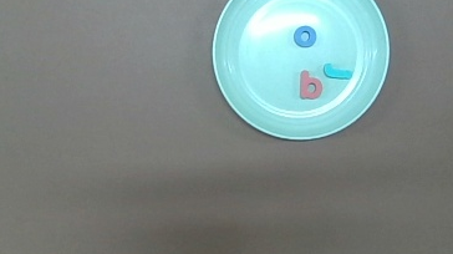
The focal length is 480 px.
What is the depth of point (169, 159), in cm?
57.6
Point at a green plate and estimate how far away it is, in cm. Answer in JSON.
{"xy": [300, 37], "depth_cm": 55.5}
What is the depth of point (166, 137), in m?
0.575
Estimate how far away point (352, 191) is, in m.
0.570
